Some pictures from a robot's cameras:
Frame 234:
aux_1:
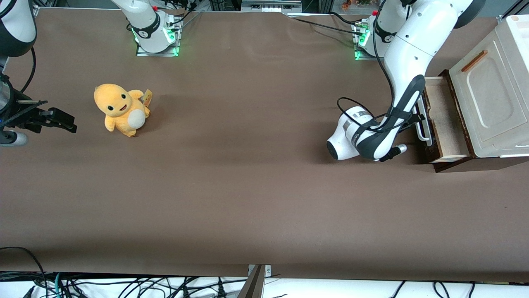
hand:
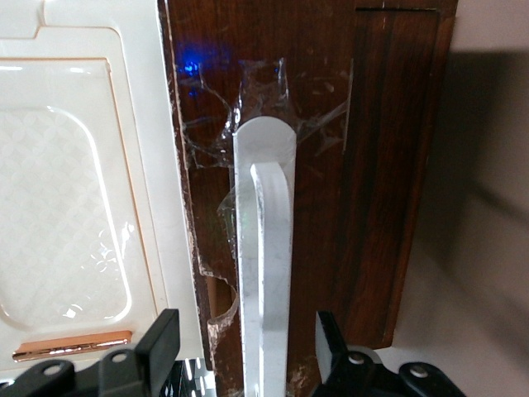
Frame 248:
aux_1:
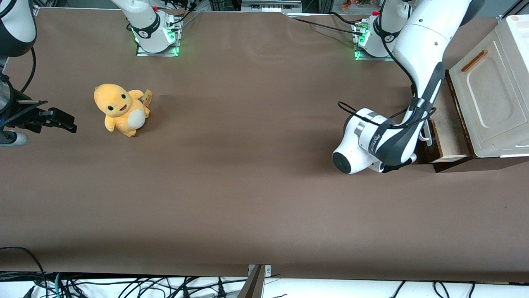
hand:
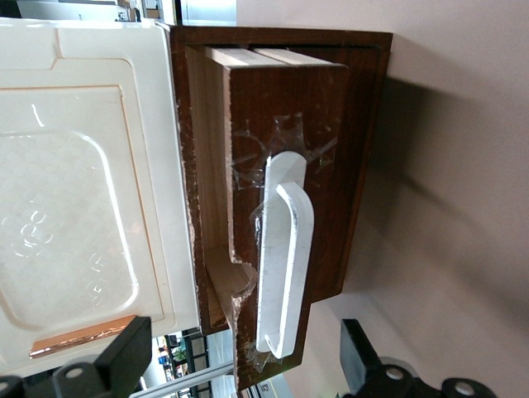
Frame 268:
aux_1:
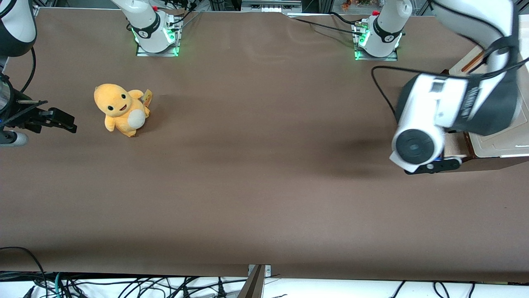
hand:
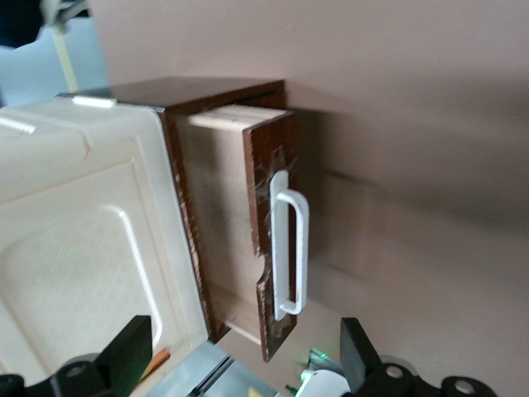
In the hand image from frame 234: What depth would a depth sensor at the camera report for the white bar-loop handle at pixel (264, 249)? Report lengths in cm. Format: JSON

{"result_cm": 14.2}

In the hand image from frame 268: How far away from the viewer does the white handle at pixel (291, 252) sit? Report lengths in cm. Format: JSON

{"result_cm": 38.4}

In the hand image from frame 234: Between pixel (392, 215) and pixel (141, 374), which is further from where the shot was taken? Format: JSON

{"result": "pixel (392, 215)"}

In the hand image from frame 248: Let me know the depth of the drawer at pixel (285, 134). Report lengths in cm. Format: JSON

{"result_cm": 21.0}

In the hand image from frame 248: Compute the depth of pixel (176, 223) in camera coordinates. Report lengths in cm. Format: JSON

{"result_cm": 32.6}

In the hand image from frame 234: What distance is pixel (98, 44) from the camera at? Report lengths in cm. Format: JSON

{"result_cm": 21.9}

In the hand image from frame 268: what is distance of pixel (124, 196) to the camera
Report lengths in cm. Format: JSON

{"result_cm": 31.9}

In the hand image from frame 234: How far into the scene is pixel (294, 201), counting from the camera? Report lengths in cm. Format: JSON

{"result_cm": 17.6}

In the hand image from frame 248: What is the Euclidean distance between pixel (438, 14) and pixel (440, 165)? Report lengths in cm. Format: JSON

{"result_cm": 12.1}

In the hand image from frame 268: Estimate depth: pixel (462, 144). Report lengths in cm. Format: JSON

{"result_cm": 35.2}

